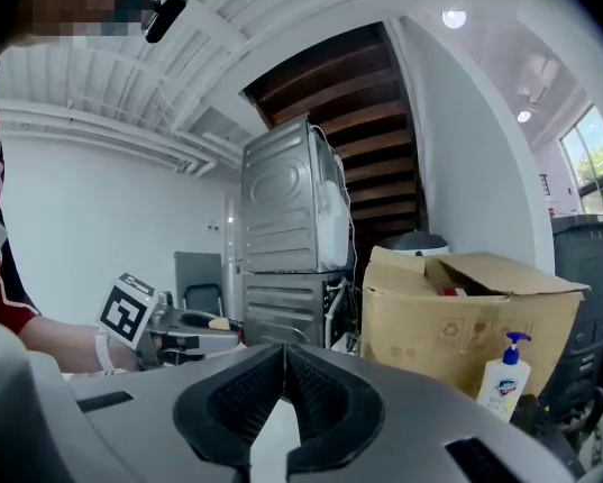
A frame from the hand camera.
3D distance between point (x=216, y=290) and point (x=320, y=122): 227 cm
3D distance between point (x=428, y=167) and point (x=226, y=235): 273 cm
3D distance between point (x=198, y=233) and point (x=166, y=190): 69 cm
point (x=199, y=125) depth: 157 cm
farther from viewpoint point (x=216, y=290) vs point (x=428, y=167): Point (x=216, y=290)
depth to point (x=320, y=122): 147 cm
